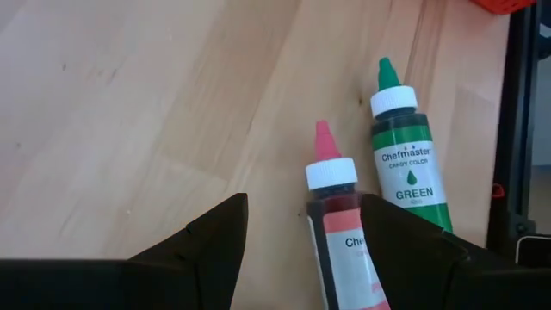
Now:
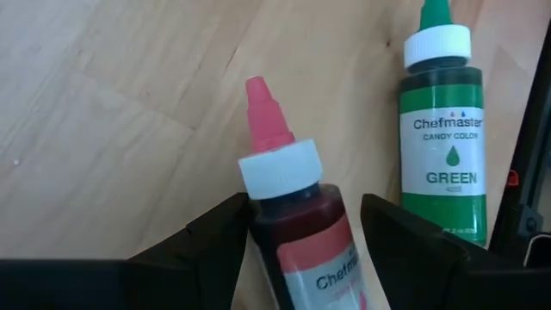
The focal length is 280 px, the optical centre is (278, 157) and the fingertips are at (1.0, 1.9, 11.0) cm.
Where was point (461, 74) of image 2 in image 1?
[410, 119]
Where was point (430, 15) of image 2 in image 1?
[384, 80]
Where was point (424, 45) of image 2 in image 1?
[382, 101]
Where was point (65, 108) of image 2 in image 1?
[151, 178]
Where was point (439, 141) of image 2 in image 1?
[400, 168]
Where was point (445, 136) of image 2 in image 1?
[403, 164]
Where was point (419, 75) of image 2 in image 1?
[383, 122]
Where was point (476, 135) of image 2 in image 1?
[426, 160]
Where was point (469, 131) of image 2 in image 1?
[420, 158]
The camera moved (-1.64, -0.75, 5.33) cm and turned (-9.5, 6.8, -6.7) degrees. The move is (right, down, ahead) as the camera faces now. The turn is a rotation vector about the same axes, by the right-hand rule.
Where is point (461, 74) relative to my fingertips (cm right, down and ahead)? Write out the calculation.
In image 1: (410, 119)
Lens distortion: small
With the camera's turn undone = (410, 119) rotated by (9.5, -6.8, 6.7) degrees = (381, 87)
Disparity in x = 381 - 461 = -80 px
Pixels from centre = 381 - 278 = 103 px
Depth = (focal length * move right - pixels from centre * move ahead) / disparity = (280 * (-1.64) - 103 * 5.33) / (-80) = (-459.2 - 548.99) / (-80) = -1008.19 / (-80) = 12.6 cm
Right of the camera ≈ 8.4 cm
Down from the camera ≈ -3.8 cm
From the fingertips = (right, down, depth) - fingertips = (8.4, -3.8, 12.6) - (1.0, 1.9, 11.0) = (7.4, -5.7, 1.6) cm
Between the fingers? no
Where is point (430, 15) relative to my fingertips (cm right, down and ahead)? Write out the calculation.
In image 1: (384, 80)
Lens distortion: small
With the camera's turn undone = (384, 80) rotated by (9.5, -6.8, 6.7) degrees = (363, 43)
Disparity in x = 363 - 430 = -67 px
Pixels from centre = 363 - 278 = 85 px
Depth = (focal length * move right - pixels from centre * move ahead) / disparity = (280 * (-1.64) - 85 * 5.33) / (-67) = (-459.2 - 453.05) / (-67) = -912.25 / (-67) = 13.6 cm
Right of the camera ≈ 7.5 cm
Down from the camera ≈ -7.0 cm
From the fingertips = (right, down, depth) - fingertips = (7.5, -7.0, 13.6) - (1.0, 1.9, 11.0) = (6.5, -8.9, 2.6) cm
Between the fingers? no
